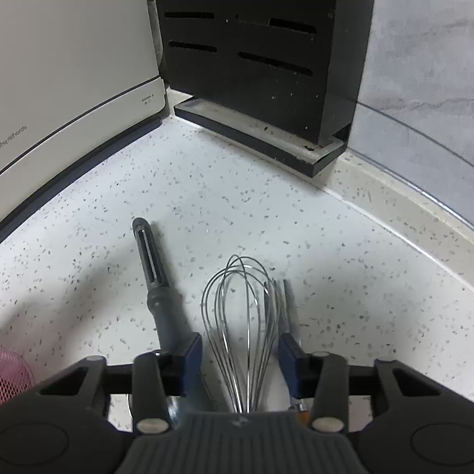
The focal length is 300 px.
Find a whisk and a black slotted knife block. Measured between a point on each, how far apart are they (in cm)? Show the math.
Whisk: at (246, 311), depth ≈ 19.8 cm
Black slotted knife block: at (266, 60), depth ≈ 15.8 cm
Gap across the image ≈ 16.3 cm
Depth gap = 19.8 - 15.8 = 4.0 cm
Distance = √(gap across the image² + depth gap²) = √(16.3² + 4.0²) = 16.8 cm
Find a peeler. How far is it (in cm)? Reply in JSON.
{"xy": [156, 287], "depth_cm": 19.7}
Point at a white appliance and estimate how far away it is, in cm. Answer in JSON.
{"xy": [26, 100], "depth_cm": 18.7}
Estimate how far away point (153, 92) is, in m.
0.293
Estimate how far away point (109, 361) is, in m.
0.181
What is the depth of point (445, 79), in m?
0.124
